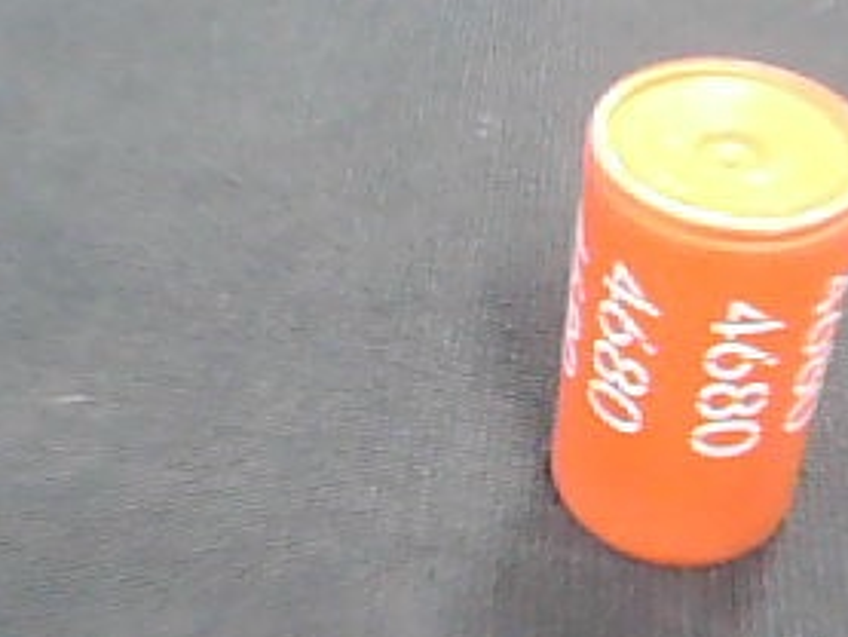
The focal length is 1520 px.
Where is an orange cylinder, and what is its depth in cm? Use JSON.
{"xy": [727, 169], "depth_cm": 21.9}
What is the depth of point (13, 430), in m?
0.285
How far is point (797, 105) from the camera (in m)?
0.232
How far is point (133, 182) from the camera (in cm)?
34.3
